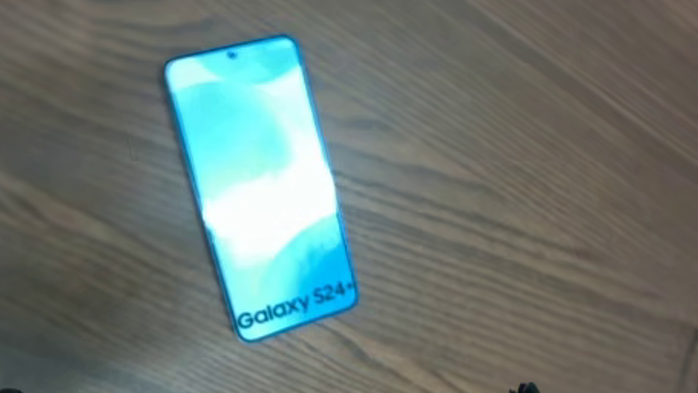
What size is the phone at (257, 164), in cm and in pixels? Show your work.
Actual size ≈ 15.6 cm
Edge pixels: (227, 47), (299, 325)
Size in the image = √((299 - 227)² + (325 - 47)²) = 287 px
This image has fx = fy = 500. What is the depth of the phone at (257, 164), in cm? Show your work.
Depth = focal length · actual size / size in the image = 500 · 15.6 / 287 = 27.2 cm
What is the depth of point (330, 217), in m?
0.28
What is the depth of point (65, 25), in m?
0.25
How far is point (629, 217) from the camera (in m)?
0.35
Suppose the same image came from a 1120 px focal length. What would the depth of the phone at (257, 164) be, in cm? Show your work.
Depth = focal length · actual size / size in the image = 1120 · 15.6 / 287 = 60.9 cm
